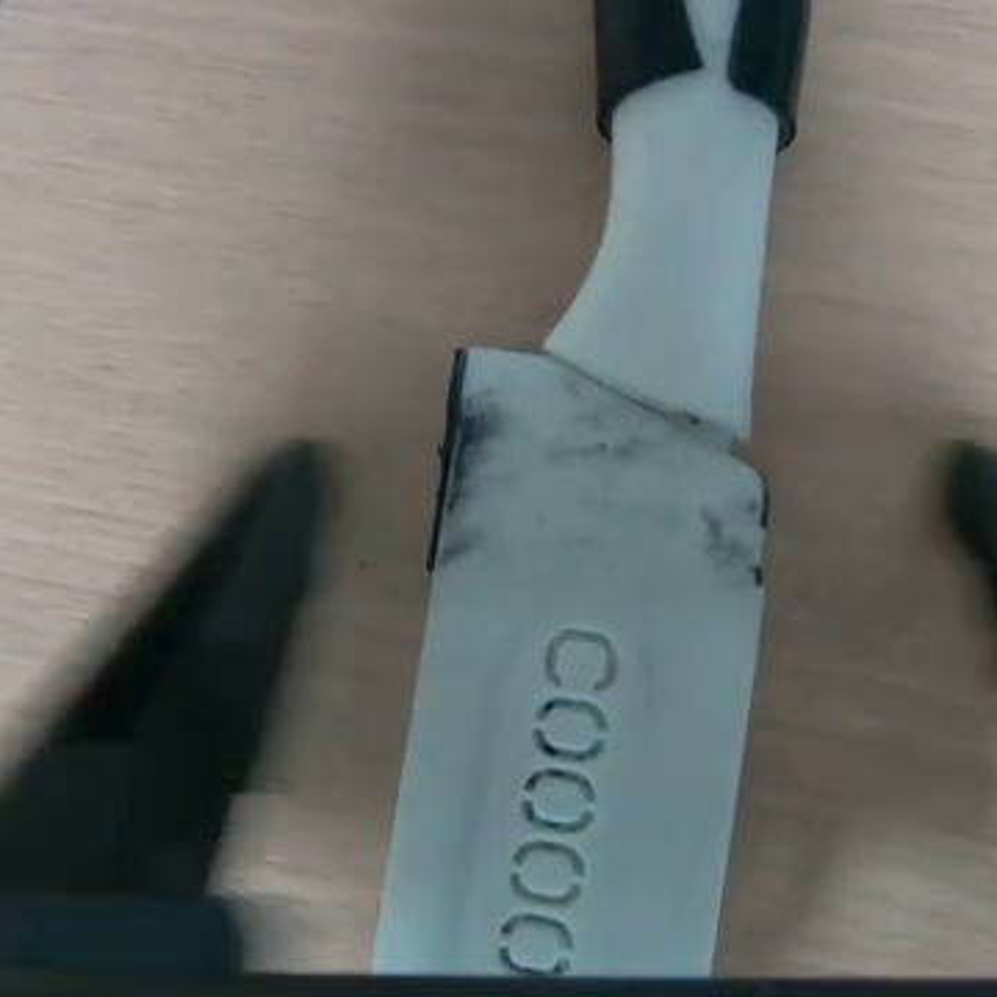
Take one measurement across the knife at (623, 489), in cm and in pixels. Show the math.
True span ≈ 4.5 cm
Endpoints: (445, 466), (768, 509)
Span in pixels = √((768 - 445)² + (509 - 466)²) = 326 px
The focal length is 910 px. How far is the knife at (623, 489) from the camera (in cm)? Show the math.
Depth = focal length × true span / span in pixels = 910 × 4.5 / 326 = 12.6 cm
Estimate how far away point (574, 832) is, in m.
0.117
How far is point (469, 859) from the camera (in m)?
0.114
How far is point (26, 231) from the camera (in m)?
0.151
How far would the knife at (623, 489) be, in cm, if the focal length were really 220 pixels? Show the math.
Depth = focal length × true span / span in pixels = 220 × 4.5 / 326 = 3.0 cm
